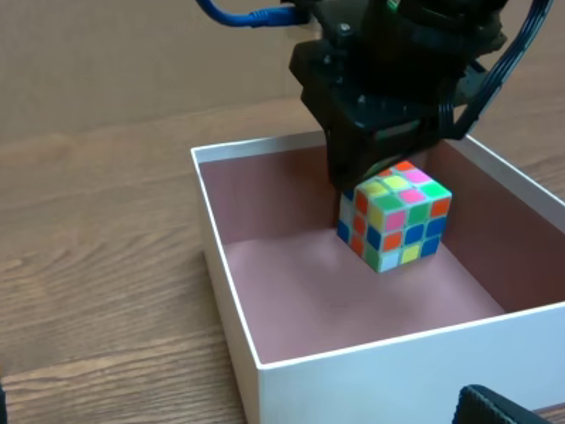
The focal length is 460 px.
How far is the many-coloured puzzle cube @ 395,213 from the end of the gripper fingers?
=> The fingertips are 25.2 centimeters from the many-coloured puzzle cube @ 395,213.
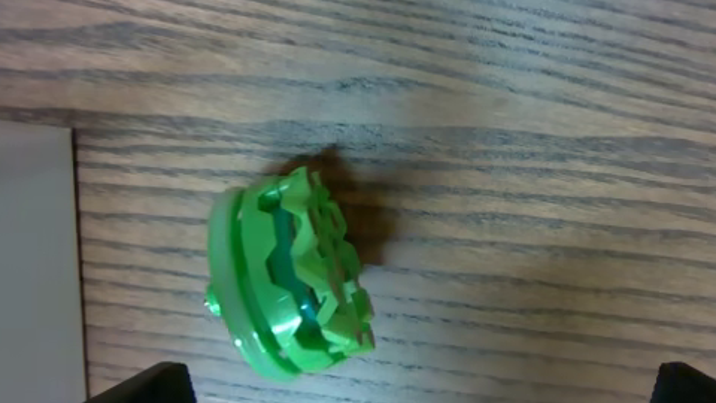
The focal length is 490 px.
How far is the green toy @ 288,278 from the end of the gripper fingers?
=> The fingertips are 3.5 centimeters from the green toy @ 288,278.
